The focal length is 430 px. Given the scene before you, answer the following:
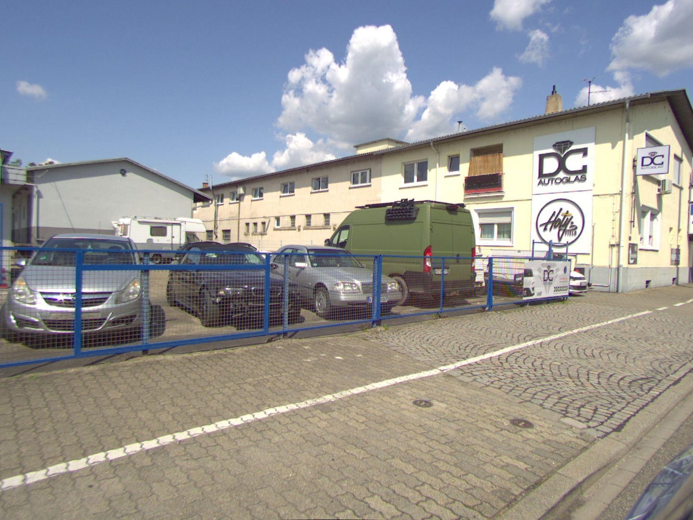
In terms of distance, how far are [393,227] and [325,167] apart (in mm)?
20648

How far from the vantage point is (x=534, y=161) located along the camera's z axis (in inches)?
778

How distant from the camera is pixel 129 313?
222 inches

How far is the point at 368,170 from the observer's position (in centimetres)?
2771

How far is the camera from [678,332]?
8538 mm

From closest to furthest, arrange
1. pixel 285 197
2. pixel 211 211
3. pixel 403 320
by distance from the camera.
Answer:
pixel 403 320
pixel 285 197
pixel 211 211

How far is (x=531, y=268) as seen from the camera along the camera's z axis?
38.2 ft

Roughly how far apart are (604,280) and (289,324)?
15.0m

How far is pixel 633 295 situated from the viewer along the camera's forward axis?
15907 mm

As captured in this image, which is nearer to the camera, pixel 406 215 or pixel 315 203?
pixel 406 215

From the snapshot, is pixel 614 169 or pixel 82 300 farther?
pixel 614 169

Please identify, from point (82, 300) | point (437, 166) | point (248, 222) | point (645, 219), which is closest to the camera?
point (82, 300)

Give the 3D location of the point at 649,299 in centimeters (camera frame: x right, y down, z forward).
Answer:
(1014, 127, 1479)

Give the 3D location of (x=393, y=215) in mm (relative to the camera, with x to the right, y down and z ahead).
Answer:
(1181, -1088, 11000)

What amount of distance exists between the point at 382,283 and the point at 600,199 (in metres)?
14.2

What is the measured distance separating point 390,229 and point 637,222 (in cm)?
1202

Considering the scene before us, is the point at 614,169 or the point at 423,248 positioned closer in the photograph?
the point at 423,248

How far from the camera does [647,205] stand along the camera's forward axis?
18463 mm

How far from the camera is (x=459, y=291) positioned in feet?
37.0

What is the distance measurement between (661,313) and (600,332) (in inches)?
179

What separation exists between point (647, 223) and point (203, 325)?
19.6 m

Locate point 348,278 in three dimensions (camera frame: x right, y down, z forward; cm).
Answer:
(3, 35, 848)

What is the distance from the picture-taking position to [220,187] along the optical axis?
4312 cm
